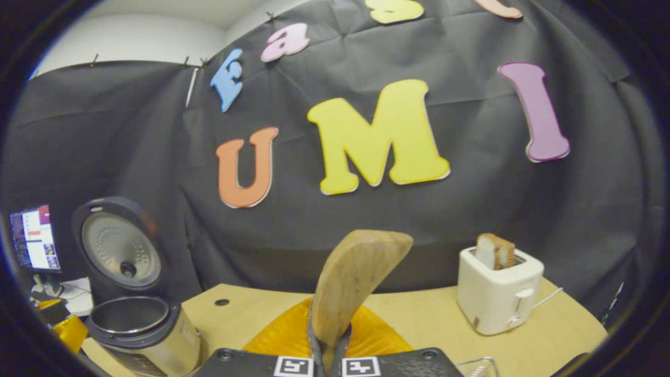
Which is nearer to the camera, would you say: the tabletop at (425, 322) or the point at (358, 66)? the tabletop at (425, 322)
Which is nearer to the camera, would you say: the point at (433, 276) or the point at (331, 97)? the point at (433, 276)
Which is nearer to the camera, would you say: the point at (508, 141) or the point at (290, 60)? the point at (508, 141)
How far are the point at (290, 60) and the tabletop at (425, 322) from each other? 998 mm
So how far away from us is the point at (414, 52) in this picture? 533 mm
